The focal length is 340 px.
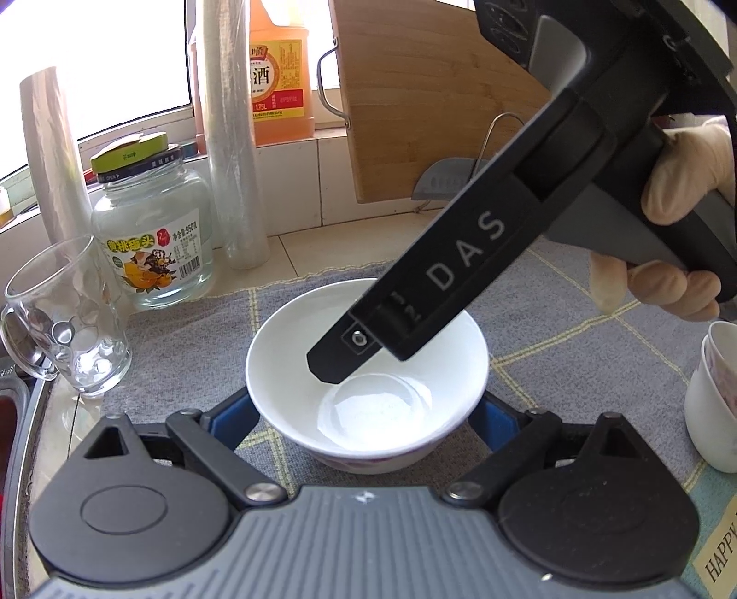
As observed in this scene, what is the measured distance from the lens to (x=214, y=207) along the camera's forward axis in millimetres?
285

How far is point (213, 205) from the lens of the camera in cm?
28.2

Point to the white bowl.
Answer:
(369, 373)

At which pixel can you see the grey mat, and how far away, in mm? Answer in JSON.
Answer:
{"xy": [184, 341], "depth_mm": 227}

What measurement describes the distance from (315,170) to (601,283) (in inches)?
12.89

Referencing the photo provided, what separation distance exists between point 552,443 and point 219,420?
4.11 inches

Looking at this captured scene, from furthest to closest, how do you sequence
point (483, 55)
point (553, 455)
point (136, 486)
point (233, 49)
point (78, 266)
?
point (483, 55)
point (233, 49)
point (78, 266)
point (553, 455)
point (136, 486)

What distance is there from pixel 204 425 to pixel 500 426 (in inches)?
3.88

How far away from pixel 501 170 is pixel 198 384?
0.208 m

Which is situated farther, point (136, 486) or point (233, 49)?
point (233, 49)

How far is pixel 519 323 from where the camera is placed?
24.8cm

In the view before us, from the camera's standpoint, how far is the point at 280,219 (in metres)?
0.375

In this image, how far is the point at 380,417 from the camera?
0.160 m

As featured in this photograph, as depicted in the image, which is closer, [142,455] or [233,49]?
[142,455]

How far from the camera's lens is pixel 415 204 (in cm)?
43.3

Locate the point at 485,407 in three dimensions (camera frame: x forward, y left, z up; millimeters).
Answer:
(121, -45, -36)

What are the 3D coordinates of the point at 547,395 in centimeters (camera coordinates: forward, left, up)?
(19.0, -11.5, -5.3)

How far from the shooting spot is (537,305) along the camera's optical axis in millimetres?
266

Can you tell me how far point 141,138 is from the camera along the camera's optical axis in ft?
0.690
